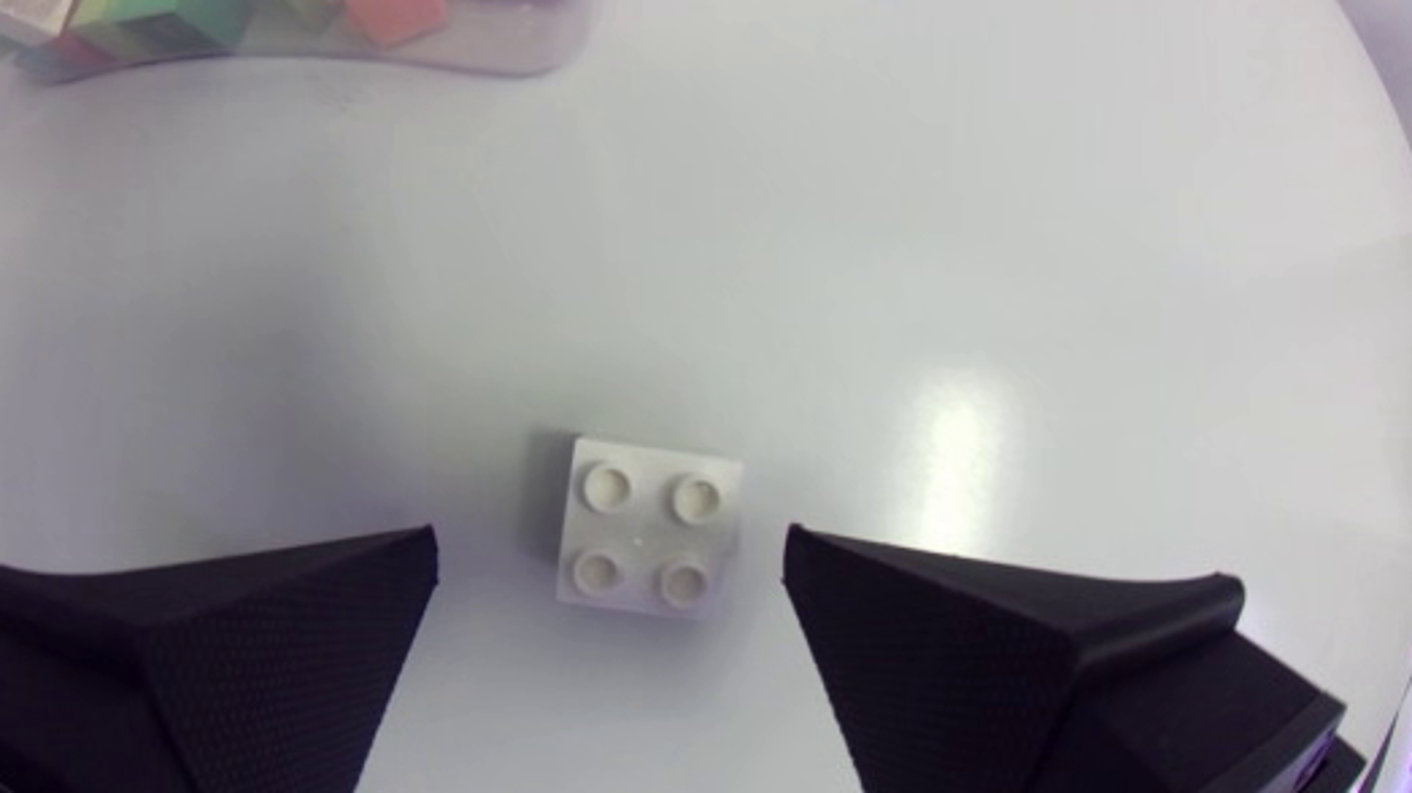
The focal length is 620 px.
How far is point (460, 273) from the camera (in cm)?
13.4
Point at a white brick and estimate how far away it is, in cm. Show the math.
Pixel: (643, 530)
Edge pixels: (562, 518), (735, 543)
Apparent size = sqrt((735 - 562)**2 + (543 - 518)**2) = 175 px
True size ~ 3.3 cm
Depth = focal length * true size / apparent size = 620 * 3.3 / 175 = 11.7 cm
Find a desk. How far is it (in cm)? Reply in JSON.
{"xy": [1075, 252], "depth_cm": 12.8}
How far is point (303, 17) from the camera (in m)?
0.112
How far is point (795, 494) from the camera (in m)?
0.129
